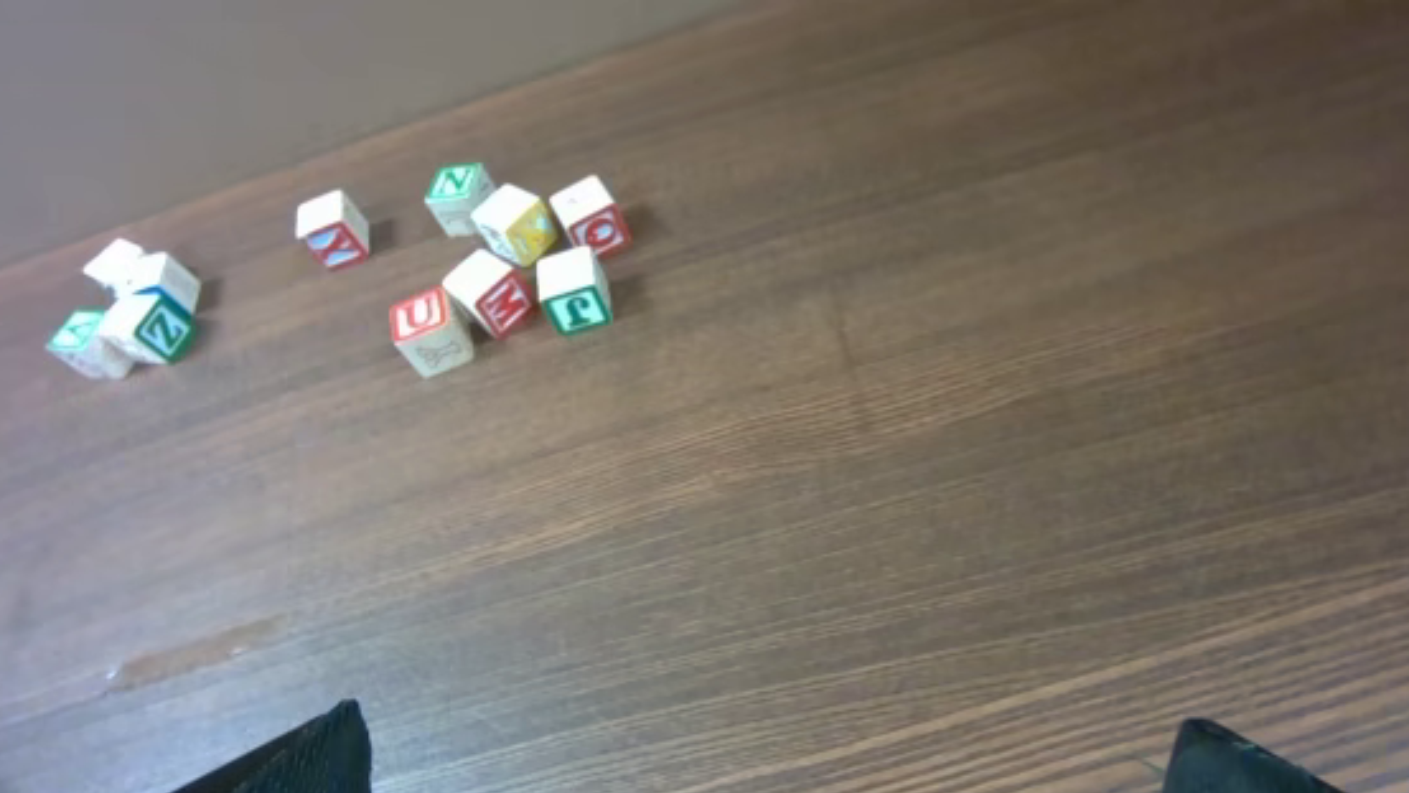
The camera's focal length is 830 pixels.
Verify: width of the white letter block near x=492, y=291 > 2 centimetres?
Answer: yes
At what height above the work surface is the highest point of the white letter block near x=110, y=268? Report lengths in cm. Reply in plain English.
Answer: It reaches 2.8 centimetres.
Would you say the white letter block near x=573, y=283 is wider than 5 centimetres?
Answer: no
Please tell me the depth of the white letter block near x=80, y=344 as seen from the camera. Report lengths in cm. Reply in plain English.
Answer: It's roughly 47.8 centimetres from the lens.
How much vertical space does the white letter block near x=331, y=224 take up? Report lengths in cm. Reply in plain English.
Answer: It stands 3.0 centimetres high.
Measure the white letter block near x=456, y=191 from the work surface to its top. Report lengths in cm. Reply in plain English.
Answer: It stands 2.9 centimetres high.
